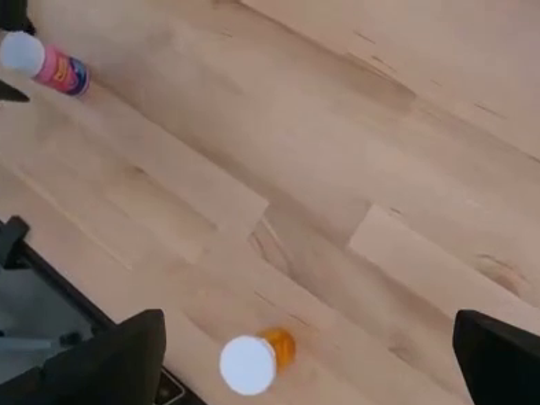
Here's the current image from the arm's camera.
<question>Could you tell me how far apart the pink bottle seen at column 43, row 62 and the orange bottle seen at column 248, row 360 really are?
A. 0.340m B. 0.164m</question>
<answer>A.</answer>
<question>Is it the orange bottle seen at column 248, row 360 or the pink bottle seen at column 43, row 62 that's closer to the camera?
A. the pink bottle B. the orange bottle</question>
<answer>B.</answer>
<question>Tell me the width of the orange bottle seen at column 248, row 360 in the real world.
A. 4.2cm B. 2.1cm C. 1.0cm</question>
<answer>A.</answer>
